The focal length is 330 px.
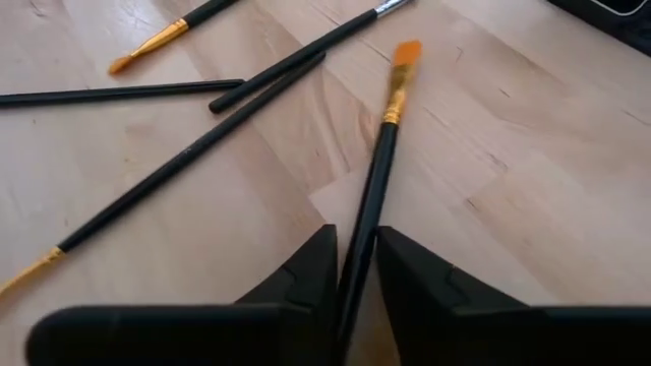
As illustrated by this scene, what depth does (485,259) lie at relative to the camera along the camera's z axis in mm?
92

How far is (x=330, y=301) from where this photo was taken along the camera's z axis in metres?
0.080

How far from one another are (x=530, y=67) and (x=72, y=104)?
175 millimetres

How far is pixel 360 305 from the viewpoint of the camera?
0.284ft

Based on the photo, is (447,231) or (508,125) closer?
(447,231)

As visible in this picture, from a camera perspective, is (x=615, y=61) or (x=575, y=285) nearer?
(x=575, y=285)

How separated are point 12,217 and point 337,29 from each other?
12.3 centimetres

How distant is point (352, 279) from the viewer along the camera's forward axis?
0.088 meters

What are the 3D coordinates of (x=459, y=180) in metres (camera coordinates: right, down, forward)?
(0.041, -0.002, 0.104)

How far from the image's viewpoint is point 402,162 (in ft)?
0.347

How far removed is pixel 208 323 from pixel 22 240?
0.294ft

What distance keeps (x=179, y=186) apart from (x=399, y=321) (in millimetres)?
74

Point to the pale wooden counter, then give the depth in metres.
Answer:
[529,203], 0.101 metres

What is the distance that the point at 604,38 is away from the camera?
0.501 ft

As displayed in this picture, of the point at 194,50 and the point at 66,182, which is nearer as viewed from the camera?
the point at 66,182

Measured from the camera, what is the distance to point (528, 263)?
91 millimetres

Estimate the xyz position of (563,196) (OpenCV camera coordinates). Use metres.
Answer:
(0.074, 0.003, 0.103)

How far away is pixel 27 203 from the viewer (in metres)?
0.094
